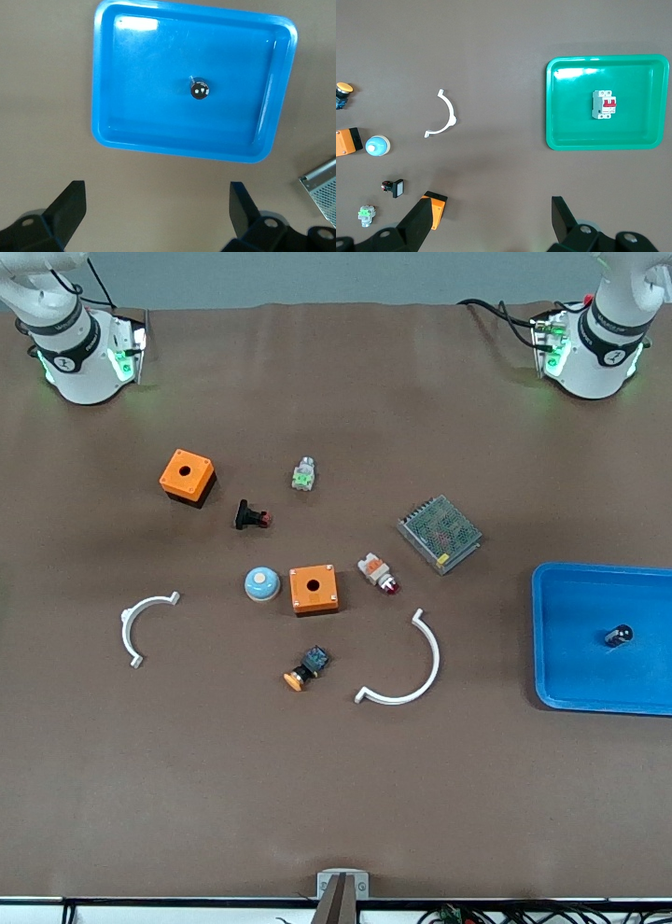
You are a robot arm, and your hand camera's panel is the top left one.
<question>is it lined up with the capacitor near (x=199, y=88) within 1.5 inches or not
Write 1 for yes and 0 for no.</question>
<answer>0</answer>
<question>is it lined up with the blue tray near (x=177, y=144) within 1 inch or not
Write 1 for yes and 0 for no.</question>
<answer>0</answer>
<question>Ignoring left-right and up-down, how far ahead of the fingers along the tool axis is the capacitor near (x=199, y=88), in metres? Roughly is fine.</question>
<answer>0.25 metres.</answer>
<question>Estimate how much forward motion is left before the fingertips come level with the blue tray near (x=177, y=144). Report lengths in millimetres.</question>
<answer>302 millimetres.</answer>
